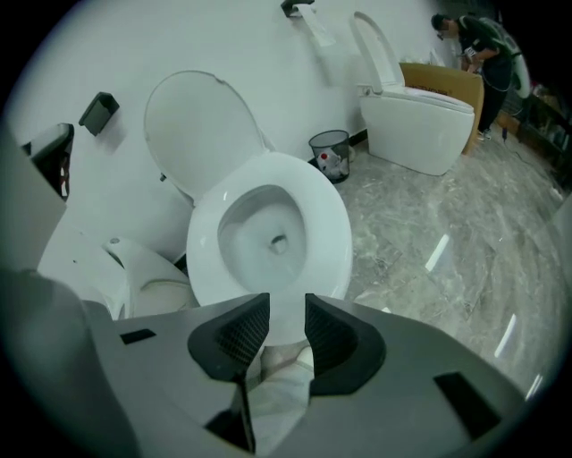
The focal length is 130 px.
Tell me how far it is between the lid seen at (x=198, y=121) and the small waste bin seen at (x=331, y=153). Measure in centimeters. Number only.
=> 64.8
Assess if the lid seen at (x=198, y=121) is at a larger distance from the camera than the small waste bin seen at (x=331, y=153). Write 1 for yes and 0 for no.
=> 0
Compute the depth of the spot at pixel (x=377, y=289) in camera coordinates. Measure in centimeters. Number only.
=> 43.5
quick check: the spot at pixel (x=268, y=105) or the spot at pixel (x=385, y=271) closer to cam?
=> spot at pixel (x=385, y=271)
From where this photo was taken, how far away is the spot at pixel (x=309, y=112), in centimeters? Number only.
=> 68.5
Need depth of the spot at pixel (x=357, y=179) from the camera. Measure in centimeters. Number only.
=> 76.8
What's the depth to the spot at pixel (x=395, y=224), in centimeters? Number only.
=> 53.6
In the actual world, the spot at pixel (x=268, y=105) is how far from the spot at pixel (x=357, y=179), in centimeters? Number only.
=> 68.2
